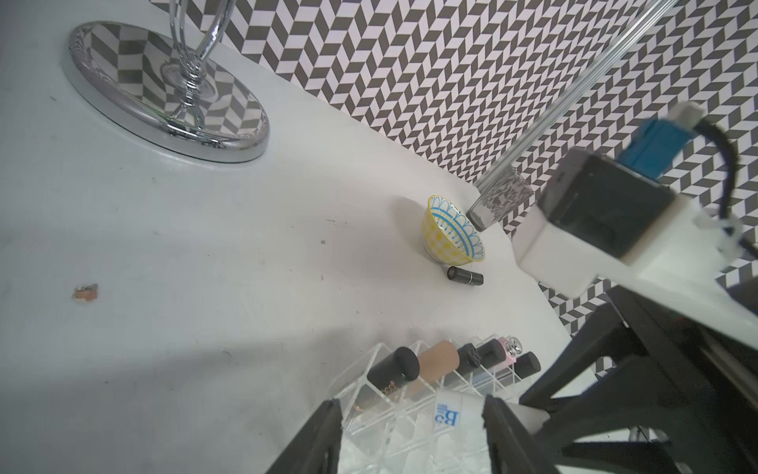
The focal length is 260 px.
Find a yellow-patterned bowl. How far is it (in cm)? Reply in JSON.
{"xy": [456, 229], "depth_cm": 45.9}
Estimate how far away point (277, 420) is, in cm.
17.1
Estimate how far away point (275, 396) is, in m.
0.178
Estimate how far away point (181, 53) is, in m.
0.238
